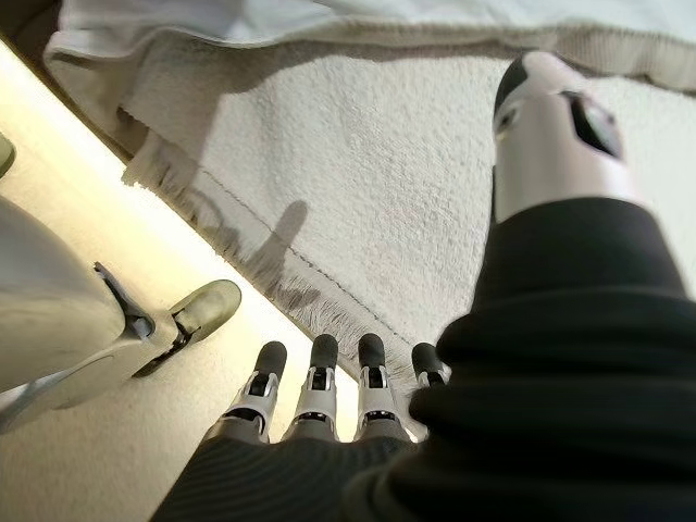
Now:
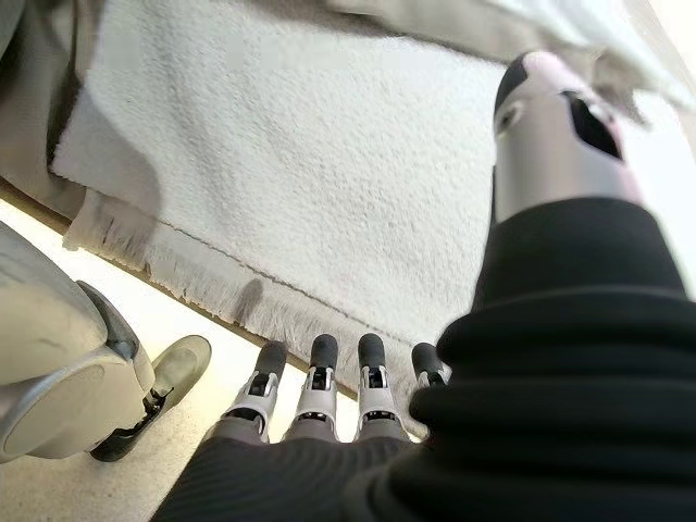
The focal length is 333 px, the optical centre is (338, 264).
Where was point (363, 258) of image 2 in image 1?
[408, 268]
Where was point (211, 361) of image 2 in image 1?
[239, 309]
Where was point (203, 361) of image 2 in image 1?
[232, 307]
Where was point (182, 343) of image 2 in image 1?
[215, 285]
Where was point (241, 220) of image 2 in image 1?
[293, 198]
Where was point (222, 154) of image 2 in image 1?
[288, 124]
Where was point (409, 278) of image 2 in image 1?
[451, 302]
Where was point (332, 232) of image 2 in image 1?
[382, 233]
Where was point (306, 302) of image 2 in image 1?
[338, 294]
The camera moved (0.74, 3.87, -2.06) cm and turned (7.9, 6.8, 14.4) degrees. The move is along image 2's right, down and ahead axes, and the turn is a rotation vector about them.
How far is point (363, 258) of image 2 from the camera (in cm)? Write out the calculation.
Same point in image 1: (408, 268)
Lens distortion: small
Corrected for the turn = (408, 268) rotated by (-7.9, -6.8, -14.4) degrees = (373, 301)
Shift in y = 301 − 258 = 43 px
Pixels from centre = 301 − 264 = 37 px
Depth = (focal length × move down − pixels from centre × move ahead) ÷ shift = (333 × 3.87 − 37 × (-2.06)) ÷ 43 = (1288.71 − (-76.22)) ÷ 43 = 1364.93 ÷ 43 = 31.7 cm
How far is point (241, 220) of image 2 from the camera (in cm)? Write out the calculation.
Same point in image 1: (293, 198)
Lens distortion: small
Corrected for the turn = (293, 198) rotated by (-7.9, -6.8, -14.4) degrees = (244, 262)
Shift in y = 262 − 220 = 42 px
Pixels from centre = 262 − 264 = -2 px
Depth = (focal length × move down − pixels from centre × move ahead) ÷ shift = (333 × 3.87 − (-2) × (-2.06)) ÷ 42 = (1288.71 − 4.12) ÷ 42 = 1284.59 ÷ 42 = 30.6 cm
